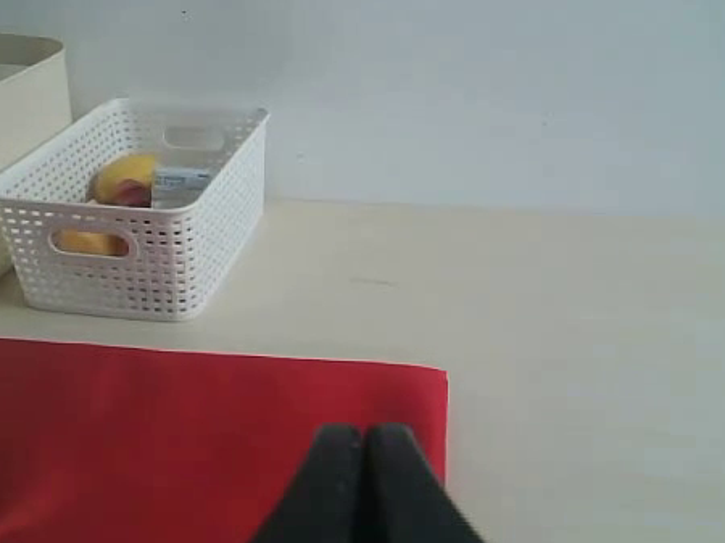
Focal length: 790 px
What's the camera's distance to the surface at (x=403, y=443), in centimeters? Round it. Somewhere near 11 centimeters.
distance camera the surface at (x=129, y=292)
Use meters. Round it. Roughly 0.54 meters.
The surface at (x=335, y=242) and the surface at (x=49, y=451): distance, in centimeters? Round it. Roughly 29 centimeters in a straight line.
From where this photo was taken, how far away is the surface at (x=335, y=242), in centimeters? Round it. That's 65 centimeters.
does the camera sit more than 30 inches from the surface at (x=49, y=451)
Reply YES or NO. NO
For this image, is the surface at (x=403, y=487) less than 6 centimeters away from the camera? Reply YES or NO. NO
